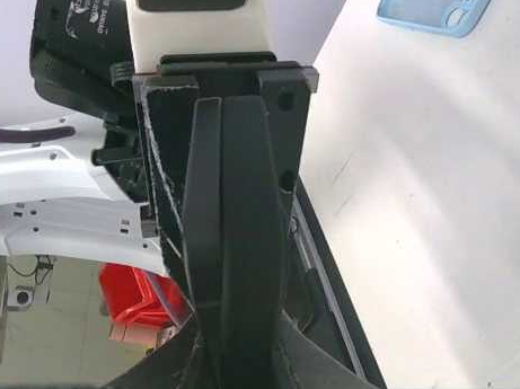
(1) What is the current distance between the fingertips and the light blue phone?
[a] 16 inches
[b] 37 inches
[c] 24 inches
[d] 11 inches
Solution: [a]
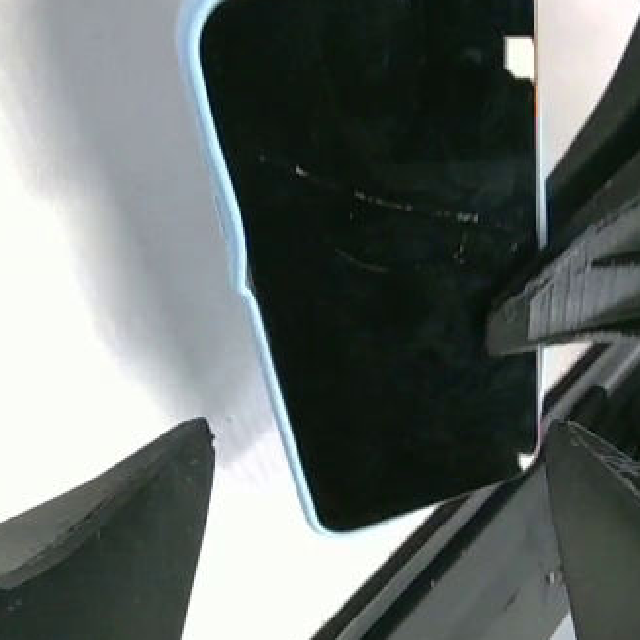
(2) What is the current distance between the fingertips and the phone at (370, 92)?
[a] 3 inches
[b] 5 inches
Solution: [a]
